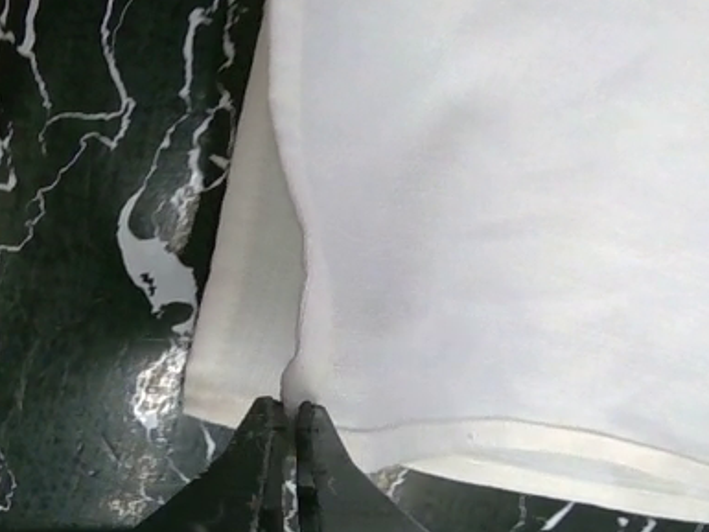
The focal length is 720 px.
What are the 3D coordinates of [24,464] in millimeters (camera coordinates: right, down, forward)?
(-92, 56, 191)

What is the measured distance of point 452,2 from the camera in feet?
0.598

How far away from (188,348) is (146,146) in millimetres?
57

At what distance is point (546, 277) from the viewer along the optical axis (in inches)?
7.62

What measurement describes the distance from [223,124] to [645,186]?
4.45 inches

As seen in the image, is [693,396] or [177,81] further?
[693,396]

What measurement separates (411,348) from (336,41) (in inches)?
3.19

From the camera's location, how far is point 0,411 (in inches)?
7.33

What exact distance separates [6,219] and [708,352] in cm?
19.6

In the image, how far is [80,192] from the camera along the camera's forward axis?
7.24 inches

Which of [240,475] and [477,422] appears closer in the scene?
[240,475]

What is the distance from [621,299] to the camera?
0.200 meters

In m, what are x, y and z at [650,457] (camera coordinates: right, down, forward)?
(0.089, 0.058, 0.217)

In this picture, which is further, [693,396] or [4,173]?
[693,396]

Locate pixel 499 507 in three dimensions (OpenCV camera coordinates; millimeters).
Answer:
(52, 87, 257)

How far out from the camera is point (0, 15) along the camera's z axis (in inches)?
6.68

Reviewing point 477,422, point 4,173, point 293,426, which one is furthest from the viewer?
point 477,422

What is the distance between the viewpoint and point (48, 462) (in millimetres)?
193

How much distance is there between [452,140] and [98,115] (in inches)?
3.53

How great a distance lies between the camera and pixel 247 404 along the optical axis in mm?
212

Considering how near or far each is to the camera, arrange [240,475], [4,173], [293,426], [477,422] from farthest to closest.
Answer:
[477,422]
[4,173]
[293,426]
[240,475]

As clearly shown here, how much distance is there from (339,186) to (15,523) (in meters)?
0.132

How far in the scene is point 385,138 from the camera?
183mm
